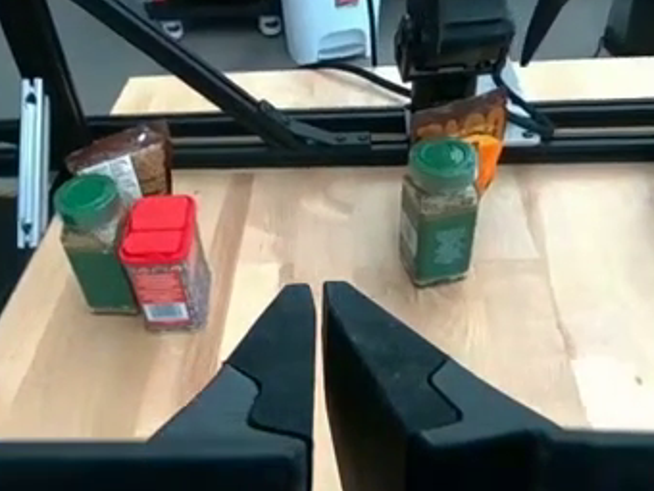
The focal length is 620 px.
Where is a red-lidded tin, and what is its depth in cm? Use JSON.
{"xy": [160, 245], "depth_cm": 41.8}
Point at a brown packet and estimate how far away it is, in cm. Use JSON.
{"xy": [125, 156], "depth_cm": 45.9}
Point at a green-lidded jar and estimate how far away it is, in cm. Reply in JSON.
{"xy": [443, 168], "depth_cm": 40.4}
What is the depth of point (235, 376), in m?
0.071
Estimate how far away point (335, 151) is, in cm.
58.4
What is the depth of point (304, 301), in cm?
9.7
